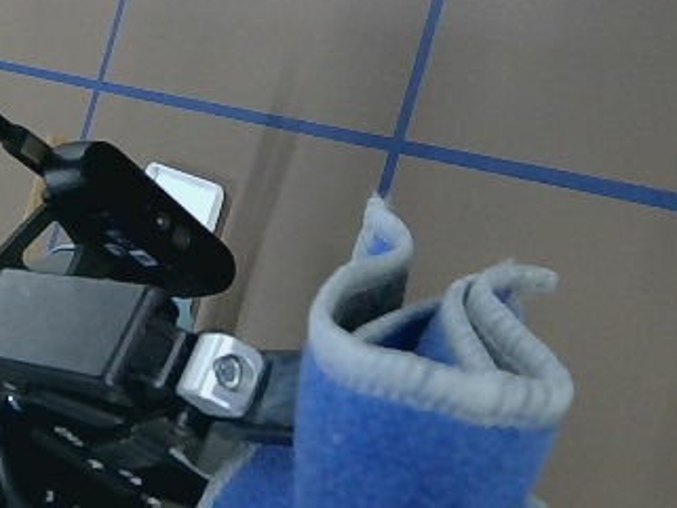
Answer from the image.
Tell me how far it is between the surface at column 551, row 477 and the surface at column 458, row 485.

0.434 m

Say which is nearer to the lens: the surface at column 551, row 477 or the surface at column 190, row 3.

The surface at column 551, row 477

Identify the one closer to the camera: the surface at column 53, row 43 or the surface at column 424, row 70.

The surface at column 424, row 70

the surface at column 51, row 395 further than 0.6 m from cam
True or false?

False

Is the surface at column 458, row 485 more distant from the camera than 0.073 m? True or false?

True

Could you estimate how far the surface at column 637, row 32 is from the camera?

0.589 m

